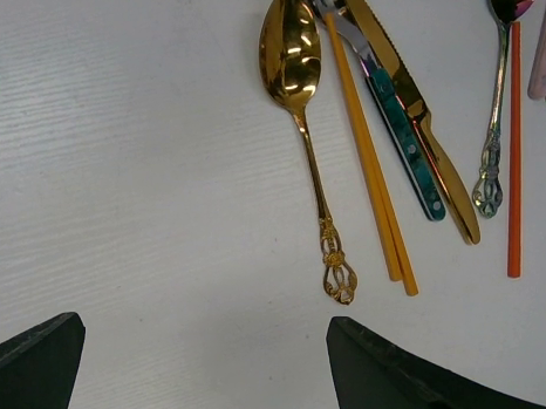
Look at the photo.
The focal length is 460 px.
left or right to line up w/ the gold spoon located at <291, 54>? Right.
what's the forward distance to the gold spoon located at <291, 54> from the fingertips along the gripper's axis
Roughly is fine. 7 in.
